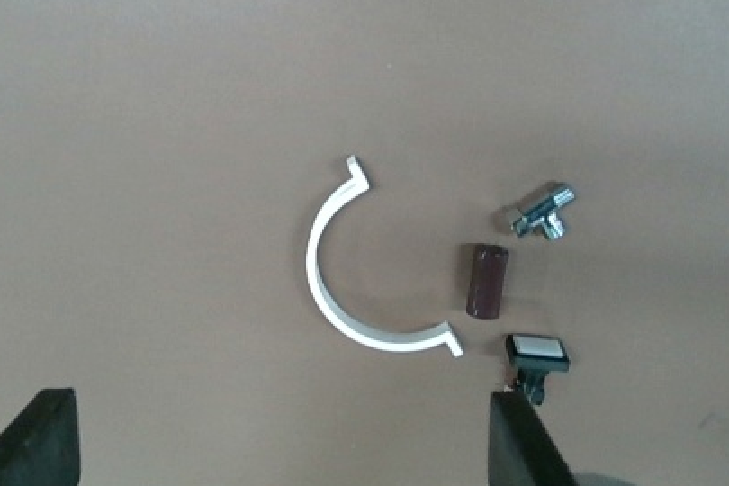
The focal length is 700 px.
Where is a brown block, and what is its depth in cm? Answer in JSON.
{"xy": [483, 281], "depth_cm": 59.9}
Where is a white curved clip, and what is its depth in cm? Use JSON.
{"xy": [337, 315], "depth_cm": 61.7}
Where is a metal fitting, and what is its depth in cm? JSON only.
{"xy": [540, 213], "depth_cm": 59.1}
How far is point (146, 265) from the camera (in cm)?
63.4
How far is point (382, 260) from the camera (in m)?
0.623
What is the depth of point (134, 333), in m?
0.649
